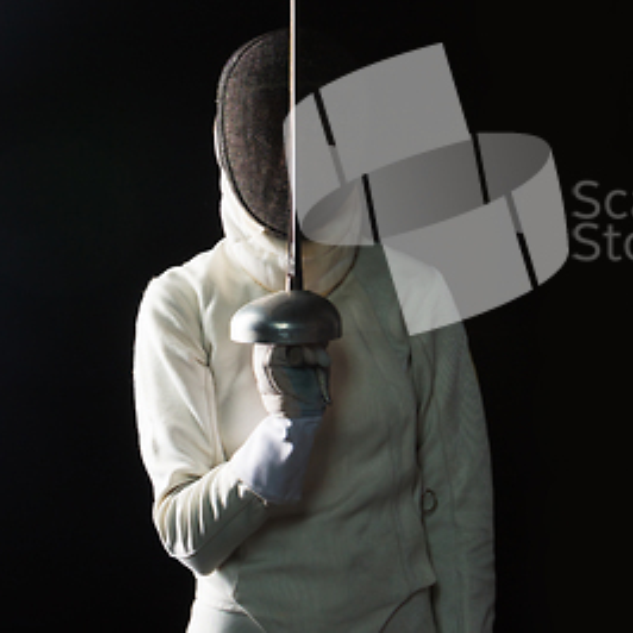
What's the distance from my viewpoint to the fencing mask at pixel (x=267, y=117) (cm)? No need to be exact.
234 cm
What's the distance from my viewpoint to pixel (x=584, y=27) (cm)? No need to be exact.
290 cm
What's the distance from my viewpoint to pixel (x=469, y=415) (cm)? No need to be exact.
246 cm
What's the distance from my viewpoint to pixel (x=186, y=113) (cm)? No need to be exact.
271 cm
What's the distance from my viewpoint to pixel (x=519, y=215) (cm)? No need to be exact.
289 cm
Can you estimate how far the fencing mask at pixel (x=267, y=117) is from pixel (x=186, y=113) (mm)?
415 mm
